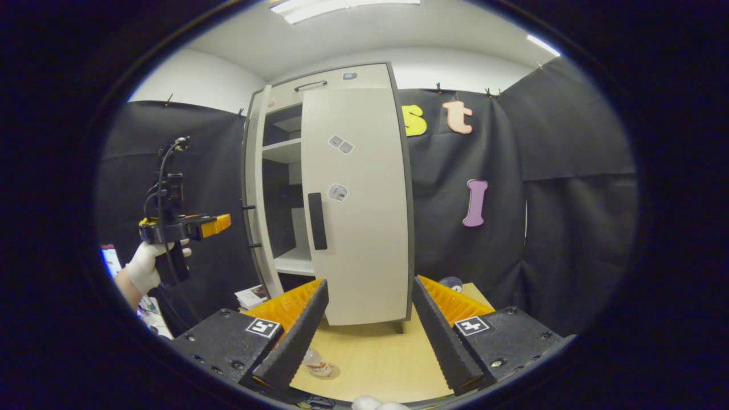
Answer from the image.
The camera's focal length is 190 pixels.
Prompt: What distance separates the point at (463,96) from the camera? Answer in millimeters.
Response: Estimated at 877 millimeters.

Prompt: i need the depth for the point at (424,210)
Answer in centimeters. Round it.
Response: About 101 centimeters from the camera.

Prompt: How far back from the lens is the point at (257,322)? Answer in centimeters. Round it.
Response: The point at (257,322) sits about 6 centimeters away.

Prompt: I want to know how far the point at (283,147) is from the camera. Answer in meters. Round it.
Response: Close to 0.50 meters.

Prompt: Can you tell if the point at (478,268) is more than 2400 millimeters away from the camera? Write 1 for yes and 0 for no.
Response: 0

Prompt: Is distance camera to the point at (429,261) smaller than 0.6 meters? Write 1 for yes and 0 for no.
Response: 0

